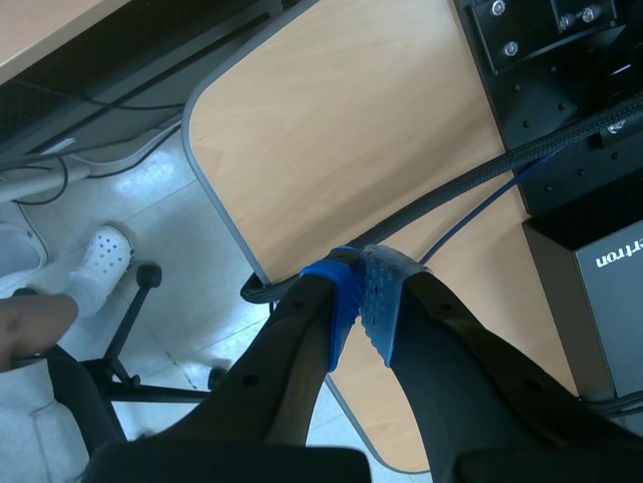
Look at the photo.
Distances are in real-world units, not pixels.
How far off is the spot at <353, 23> from the spot at <547, 81>?
=> 15.9 cm.
Is the spot at <353, 23> farther from the camera than the spot at <394, 302>?
=> Yes.
which is nearer, the spot at <547, 81> or the spot at <372, 371>
=> The spot at <547, 81>.
Measure the straight-line distance from the spot at <496, 93> to the spot at <372, 371>.
=> 28.1 cm.
Less than 38 cm between the lens and the spot at <1, 141>?
=> No.
Say how far the spot at <254, 182> is from the spot at <394, 302>.
=> 25.4 cm.
